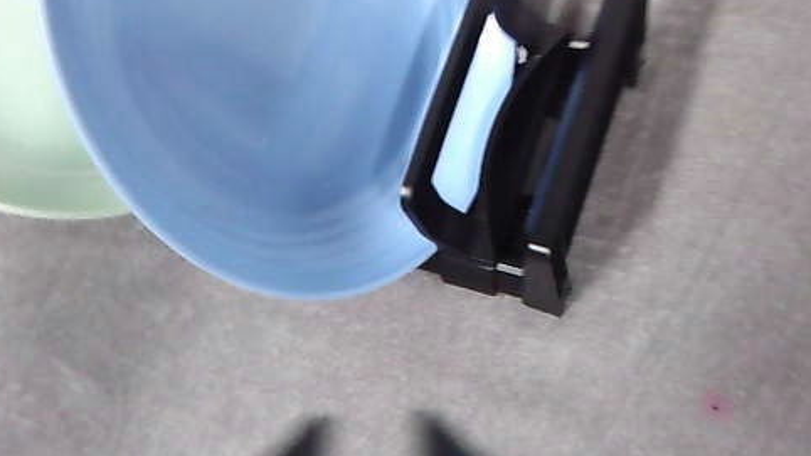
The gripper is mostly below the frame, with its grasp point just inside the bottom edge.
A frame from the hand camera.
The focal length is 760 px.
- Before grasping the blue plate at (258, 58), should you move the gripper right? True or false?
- false
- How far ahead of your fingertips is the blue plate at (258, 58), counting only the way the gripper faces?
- ~183 mm
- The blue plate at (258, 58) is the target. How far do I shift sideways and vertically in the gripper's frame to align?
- left: 42 mm, up: 39 mm
